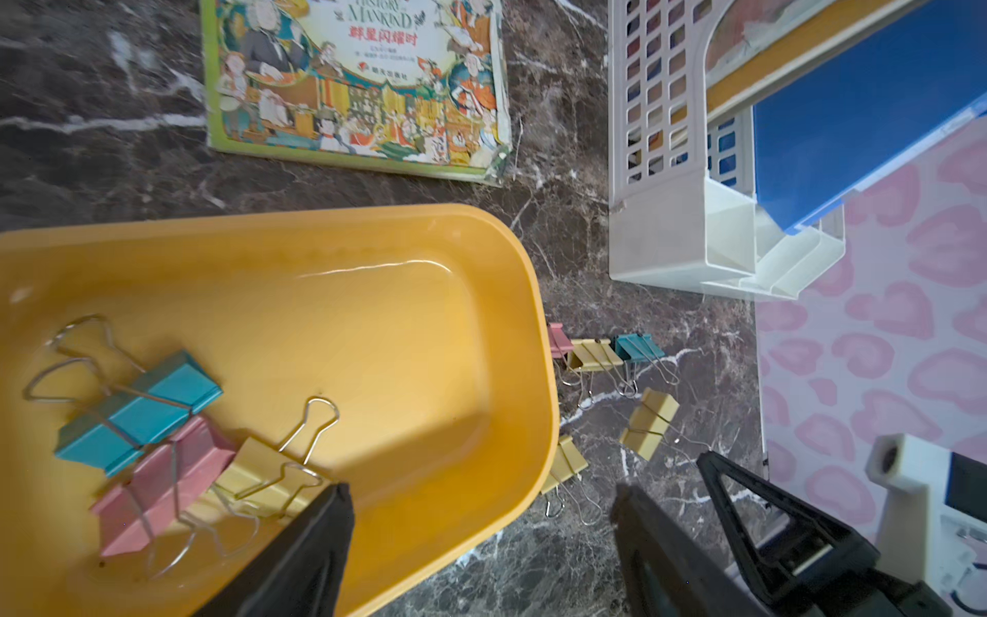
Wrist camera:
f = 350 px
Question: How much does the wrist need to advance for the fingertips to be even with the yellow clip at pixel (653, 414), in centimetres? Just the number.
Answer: 14.1

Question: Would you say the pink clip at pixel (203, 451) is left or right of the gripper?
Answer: left

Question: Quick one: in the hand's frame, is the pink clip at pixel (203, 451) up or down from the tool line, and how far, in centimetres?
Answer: down: 3.7

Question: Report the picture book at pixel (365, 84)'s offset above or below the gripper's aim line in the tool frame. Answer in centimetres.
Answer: up: 10.7

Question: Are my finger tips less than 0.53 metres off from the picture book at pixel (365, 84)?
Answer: yes

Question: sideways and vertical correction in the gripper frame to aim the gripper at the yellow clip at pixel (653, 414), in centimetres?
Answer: right: 13.3; down: 10.2

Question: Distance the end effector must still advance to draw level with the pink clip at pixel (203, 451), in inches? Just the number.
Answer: 2.0

